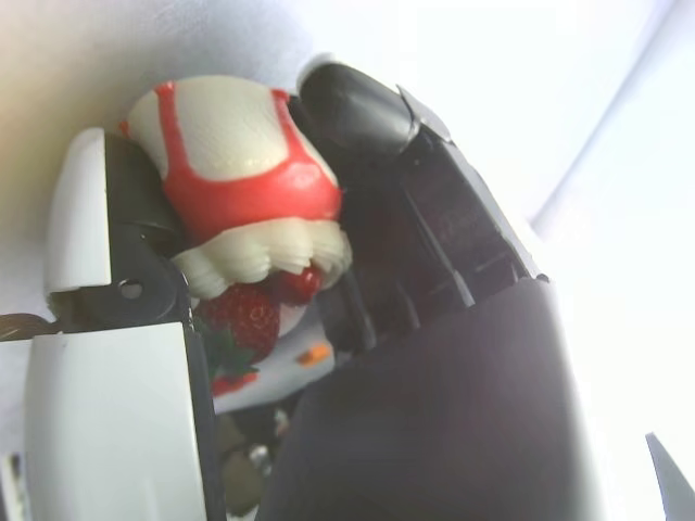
1. Which lies at the greater depth: pixel x=111, y=76 or pixel x=604, y=118?
Pixel x=604, y=118.
2. Give me the range from the camera to pixel x=643, y=99. Give it in centimetres. Roughly is fine.
25 centimetres.
3. Give me the direct distance from pixel x=619, y=214 to pixel x=643, y=99. Give it in centimetres. Roughly is fine.
12 centimetres.
4. Distance from pixel x=659, y=172 to pixel x=62, y=138? Give it in centimetres. Roughly is fine.
36 centimetres.
5. Guess how far pixel x=659, y=172 is from the lens. Give it in centimetres. Roughly is fine.
27 centimetres.
6. What's the depth of pixel x=649, y=189 in this frame? Give it in centimetres. Roughly is fine.
29 centimetres.
7. Tell me: pixel x=619, y=214 or pixel x=62, y=138, which is nearer the camera?
Pixel x=62, y=138.
